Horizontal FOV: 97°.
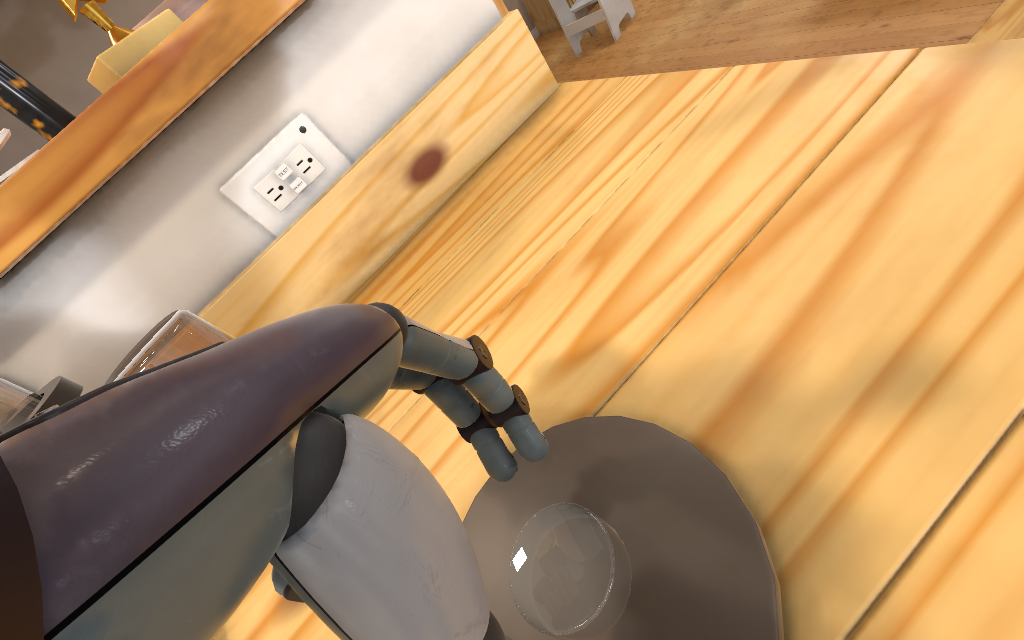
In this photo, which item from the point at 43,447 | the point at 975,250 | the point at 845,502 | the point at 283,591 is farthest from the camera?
the point at 975,250

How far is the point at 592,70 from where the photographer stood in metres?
2.988

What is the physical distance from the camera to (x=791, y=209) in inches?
10.16

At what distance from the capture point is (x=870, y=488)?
164 mm

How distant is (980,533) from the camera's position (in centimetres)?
14.2

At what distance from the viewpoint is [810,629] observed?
15.0 centimetres

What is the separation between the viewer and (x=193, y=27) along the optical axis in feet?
1.229

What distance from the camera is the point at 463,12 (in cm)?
50.7

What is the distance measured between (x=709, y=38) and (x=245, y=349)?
2925mm

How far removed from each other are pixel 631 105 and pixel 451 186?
22.4 cm

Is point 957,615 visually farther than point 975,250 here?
No

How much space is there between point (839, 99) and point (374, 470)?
355mm

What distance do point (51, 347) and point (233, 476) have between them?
1.808 ft

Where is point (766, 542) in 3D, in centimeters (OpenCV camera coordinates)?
(9.6, 8.4, 17.1)

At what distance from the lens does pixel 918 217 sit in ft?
0.702

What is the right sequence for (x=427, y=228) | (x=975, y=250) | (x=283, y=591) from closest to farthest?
(x=283, y=591) < (x=975, y=250) < (x=427, y=228)

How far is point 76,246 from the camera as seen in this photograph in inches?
16.43

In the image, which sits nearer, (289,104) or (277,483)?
(277,483)

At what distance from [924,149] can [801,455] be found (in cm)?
18.0

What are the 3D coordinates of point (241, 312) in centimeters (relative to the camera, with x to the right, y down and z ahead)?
(-29.1, -0.8, 48.6)

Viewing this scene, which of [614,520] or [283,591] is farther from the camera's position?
[614,520]

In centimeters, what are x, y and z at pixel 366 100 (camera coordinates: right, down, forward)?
(-15.8, -23.8, 49.1)

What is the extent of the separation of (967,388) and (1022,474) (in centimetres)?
3.2
